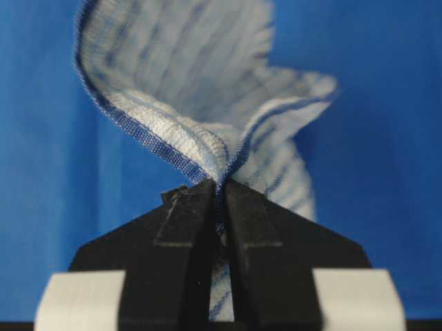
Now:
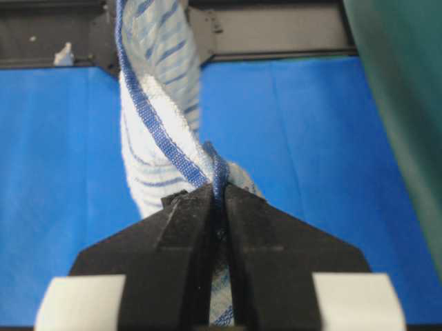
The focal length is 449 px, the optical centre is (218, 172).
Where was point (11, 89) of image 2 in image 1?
out of view
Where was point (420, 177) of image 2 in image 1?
out of view
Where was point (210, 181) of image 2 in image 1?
moved
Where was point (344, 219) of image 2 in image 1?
out of view
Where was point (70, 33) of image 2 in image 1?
out of view
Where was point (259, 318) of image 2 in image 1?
on the gripper
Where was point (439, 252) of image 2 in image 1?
out of view
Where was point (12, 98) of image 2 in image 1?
out of view
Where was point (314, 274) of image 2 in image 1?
on the gripper
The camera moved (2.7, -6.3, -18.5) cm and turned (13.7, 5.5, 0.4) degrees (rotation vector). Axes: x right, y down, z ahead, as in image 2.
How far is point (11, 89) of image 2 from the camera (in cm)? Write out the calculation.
Same point in image 1: out of view, so can't triangulate
Depth by eye ≈ 62.0 cm
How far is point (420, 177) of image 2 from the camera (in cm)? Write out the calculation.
Same point in image 1: out of view, so can't triangulate
Depth by eye ≈ 56.5 cm
